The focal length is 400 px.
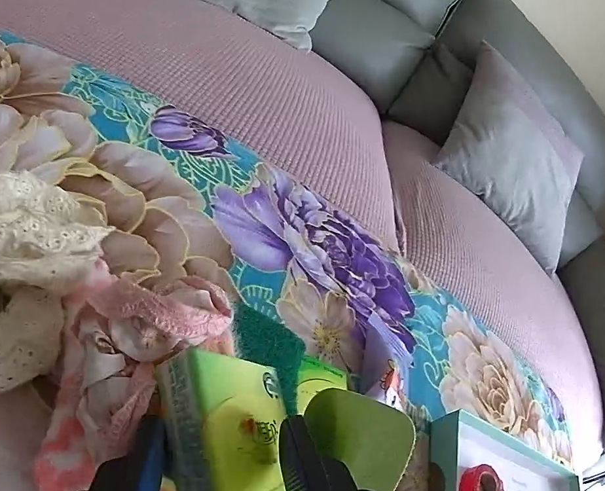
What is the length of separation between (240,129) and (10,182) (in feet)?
0.857

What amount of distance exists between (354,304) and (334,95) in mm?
430

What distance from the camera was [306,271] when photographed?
1.001ft

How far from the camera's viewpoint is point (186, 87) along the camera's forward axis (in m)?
0.395

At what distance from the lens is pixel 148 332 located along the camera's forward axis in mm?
123

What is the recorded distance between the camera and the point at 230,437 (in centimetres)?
10.5

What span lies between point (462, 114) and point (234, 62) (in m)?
0.513

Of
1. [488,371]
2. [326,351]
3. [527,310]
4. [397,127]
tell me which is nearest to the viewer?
[326,351]

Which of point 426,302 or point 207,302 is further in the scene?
point 426,302

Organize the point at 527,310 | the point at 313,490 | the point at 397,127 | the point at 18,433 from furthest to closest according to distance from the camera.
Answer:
the point at 397,127
the point at 527,310
the point at 18,433
the point at 313,490

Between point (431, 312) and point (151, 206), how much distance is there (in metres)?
0.277

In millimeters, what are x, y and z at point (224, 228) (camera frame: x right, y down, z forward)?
(-55, -13, 281)

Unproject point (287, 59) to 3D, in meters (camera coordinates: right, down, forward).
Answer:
(-0.011, -0.306, 0.612)

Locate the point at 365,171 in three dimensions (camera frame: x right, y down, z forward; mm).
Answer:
(81, -95, 505)

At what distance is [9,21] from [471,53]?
0.955 metres

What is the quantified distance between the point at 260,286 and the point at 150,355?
0.486 ft

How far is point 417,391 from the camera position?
11.88 inches

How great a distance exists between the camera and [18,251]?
0.460ft

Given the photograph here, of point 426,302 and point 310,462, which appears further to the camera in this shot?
point 426,302

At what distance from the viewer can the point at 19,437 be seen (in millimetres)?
128

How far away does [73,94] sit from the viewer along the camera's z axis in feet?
0.917

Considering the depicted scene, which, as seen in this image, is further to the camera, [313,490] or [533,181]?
[533,181]

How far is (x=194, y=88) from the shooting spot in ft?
1.322
